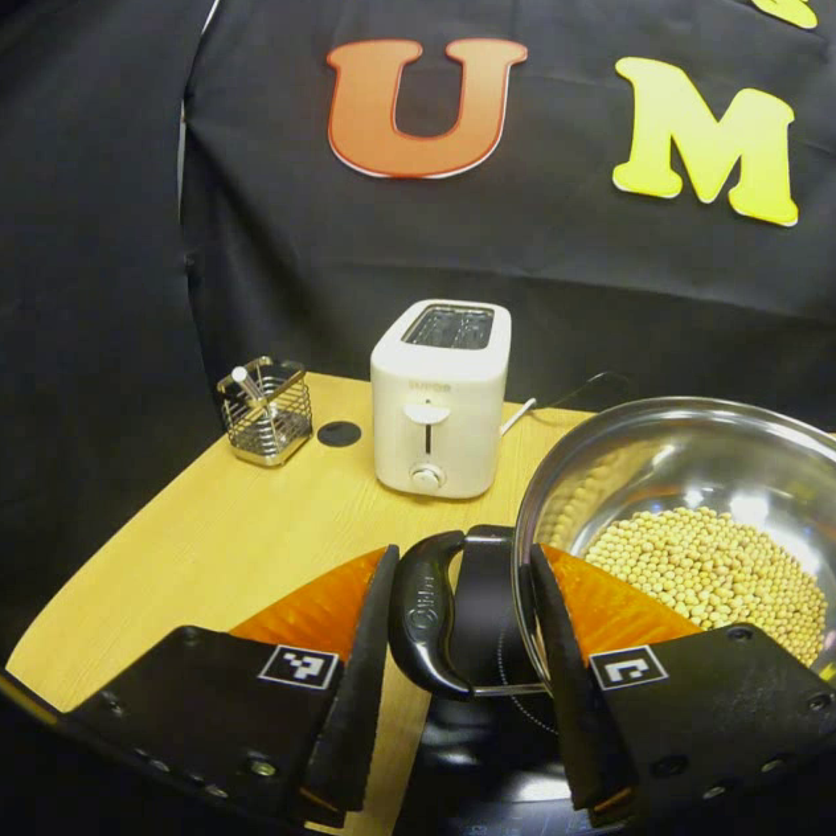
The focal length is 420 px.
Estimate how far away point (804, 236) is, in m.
0.550
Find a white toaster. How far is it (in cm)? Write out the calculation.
Position in the image: (442, 351)
Endpoints: (372, 390), (501, 404)
Apparent size = √((501 − 372)² + (404 − 390)²) = 130 px
True size ≈ 11.3 cm
Distance from the camera = focal length × true size ÷ apparent size = 420 × 11.3 ÷ 130 = 36.5 cm
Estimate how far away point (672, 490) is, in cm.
23.8
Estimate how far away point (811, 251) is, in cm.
55.7
